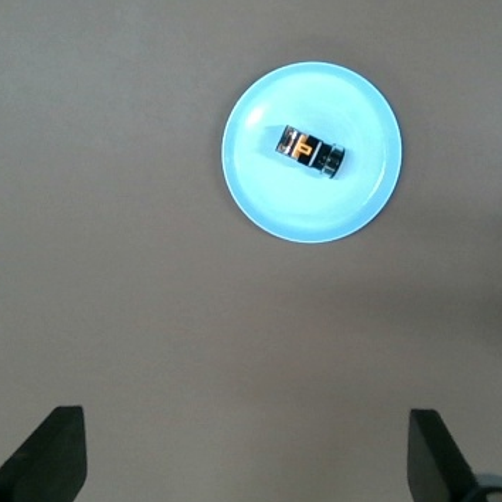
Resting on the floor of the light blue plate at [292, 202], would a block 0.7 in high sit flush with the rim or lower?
no
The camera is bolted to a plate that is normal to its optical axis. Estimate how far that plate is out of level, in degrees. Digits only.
12
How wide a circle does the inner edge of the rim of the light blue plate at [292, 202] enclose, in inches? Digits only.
6.8
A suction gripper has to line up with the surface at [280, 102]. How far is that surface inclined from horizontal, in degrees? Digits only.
6
